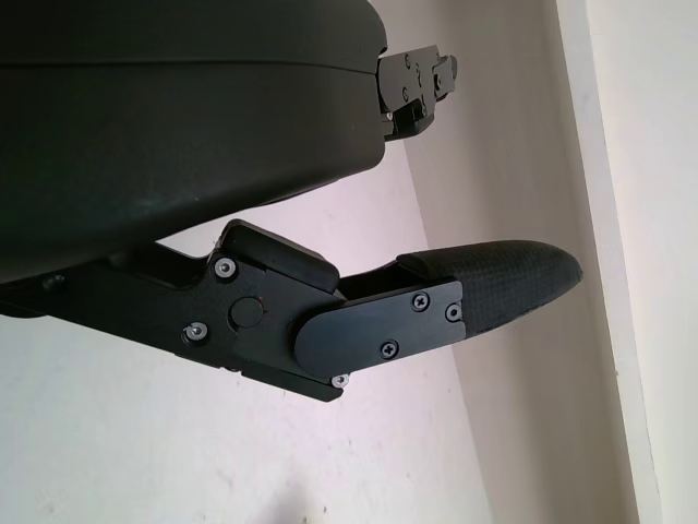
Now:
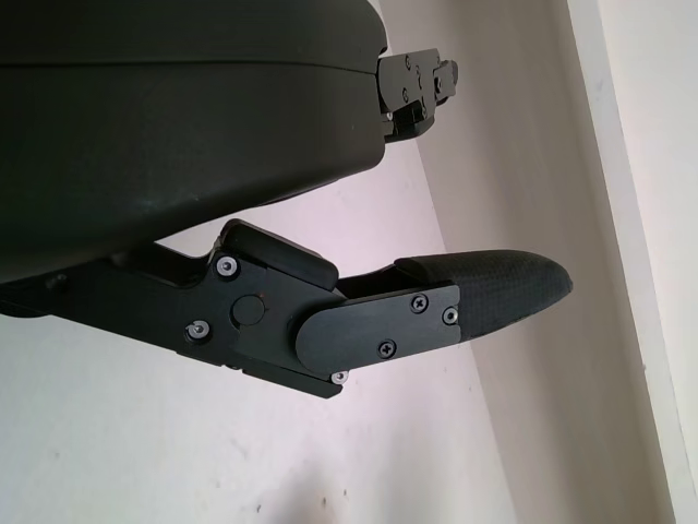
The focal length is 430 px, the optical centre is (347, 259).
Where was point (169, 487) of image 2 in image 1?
out of view
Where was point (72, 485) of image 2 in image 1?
out of view
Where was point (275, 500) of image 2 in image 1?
out of view
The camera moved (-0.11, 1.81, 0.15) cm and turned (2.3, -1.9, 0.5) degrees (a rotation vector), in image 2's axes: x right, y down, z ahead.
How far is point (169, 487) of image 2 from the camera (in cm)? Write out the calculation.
Same point in image 1: out of view, so can't triangulate
Estimated depth: about 11.9 cm
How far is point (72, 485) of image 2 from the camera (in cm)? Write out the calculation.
Same point in image 1: out of view, so can't triangulate
Estimated depth: about 10.0 cm
